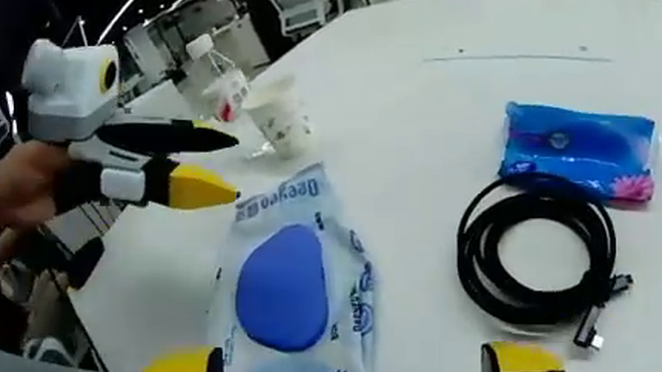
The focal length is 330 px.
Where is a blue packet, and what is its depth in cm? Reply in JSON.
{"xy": [599, 149], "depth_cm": 19.0}
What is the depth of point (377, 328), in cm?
18.9
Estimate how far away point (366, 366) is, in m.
0.169
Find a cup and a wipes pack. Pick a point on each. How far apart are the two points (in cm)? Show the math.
Cup: at (272, 106), depth ≈ 31.8 cm
Wipes pack: at (292, 302), depth ≈ 21.4 cm
Offset in the image plane ≈ 17.6 cm
Depth offset = 31.8 - 21.4 = 10.4 cm
Total distance = sqrt(offset in the image plane^2 + depth offset^2) = sqrt(17.6^2 + 10.4^2) = 20.4 cm
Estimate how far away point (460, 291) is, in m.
0.186
